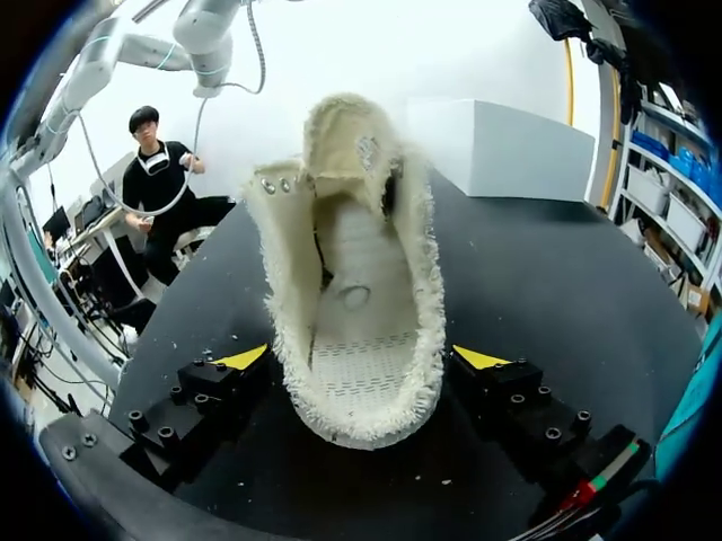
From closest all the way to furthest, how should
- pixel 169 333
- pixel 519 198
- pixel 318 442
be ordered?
pixel 318 442 < pixel 169 333 < pixel 519 198

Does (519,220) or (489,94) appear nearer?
(519,220)

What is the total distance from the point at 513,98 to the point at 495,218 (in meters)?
1.662

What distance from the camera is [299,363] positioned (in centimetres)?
8.0

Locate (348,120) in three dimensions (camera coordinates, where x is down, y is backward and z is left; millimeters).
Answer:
(-95, -132, 9)

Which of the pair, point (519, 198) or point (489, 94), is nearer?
point (519, 198)

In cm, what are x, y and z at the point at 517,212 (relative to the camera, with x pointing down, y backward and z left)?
(-7.4, -26.5, -20.7)

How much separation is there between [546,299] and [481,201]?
190 millimetres

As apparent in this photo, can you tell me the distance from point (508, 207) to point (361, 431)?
324 mm

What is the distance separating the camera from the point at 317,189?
185 mm

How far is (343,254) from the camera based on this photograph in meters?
0.188

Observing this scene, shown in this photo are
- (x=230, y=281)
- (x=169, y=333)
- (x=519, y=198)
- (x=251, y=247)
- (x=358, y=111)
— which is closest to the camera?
(x=358, y=111)

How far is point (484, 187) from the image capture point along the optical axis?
0.298m

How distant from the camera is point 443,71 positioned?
105.7 centimetres

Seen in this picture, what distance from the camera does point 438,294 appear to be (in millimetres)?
94

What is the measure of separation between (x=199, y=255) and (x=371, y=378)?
252mm

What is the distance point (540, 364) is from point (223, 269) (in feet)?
0.906

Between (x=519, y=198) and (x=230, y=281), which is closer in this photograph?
(x=230, y=281)

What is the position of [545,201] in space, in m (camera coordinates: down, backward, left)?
(-0.112, -0.301, -0.306)

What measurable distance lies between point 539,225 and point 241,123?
1.713m

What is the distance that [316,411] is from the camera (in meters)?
0.066

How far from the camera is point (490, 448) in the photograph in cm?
7.8

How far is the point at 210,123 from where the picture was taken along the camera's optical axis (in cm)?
118.1
